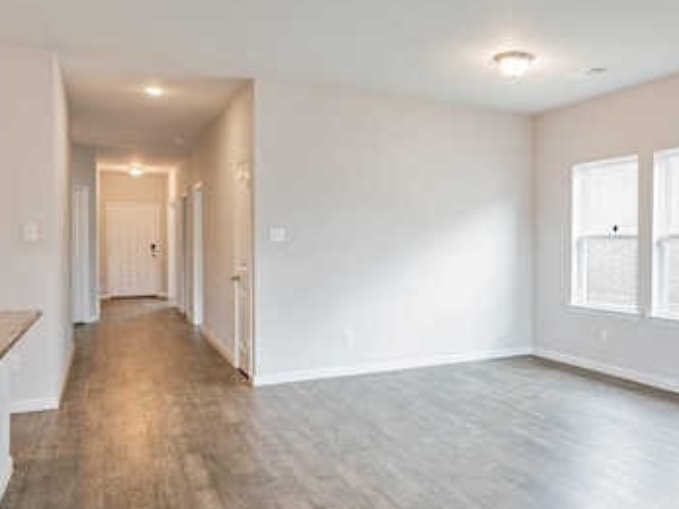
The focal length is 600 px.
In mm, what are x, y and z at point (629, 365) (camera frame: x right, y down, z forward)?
(2605, 999, 5007)

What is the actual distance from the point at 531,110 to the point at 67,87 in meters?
4.39

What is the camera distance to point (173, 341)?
7874 mm

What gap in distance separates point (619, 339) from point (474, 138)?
249 centimetres

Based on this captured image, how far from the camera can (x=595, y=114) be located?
17.7 ft

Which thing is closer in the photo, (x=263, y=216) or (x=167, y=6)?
(x=167, y=6)

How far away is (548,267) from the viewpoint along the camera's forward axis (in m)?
6.14

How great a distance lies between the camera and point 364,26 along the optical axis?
12.7 ft

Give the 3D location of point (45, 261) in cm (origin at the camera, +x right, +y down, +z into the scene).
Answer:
(-210, 5, 490)

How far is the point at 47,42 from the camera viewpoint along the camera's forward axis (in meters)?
4.58

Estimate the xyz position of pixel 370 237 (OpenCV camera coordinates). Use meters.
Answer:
(0.33, -0.16, 5.69)

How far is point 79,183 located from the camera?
954 cm

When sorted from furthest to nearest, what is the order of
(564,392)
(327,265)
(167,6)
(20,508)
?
1. (327,265)
2. (564,392)
3. (167,6)
4. (20,508)

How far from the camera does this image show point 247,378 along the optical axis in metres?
5.62

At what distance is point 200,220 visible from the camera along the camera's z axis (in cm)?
886

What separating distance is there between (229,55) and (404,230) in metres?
2.21

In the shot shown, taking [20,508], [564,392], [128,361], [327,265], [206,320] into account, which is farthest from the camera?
[206,320]

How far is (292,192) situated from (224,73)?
111 cm

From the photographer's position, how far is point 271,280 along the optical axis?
5356 mm

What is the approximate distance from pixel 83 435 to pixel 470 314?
356 centimetres

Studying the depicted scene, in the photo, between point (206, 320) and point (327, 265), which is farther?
point (206, 320)

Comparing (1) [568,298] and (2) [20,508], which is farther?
(1) [568,298]

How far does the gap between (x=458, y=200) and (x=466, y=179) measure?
0.80 ft
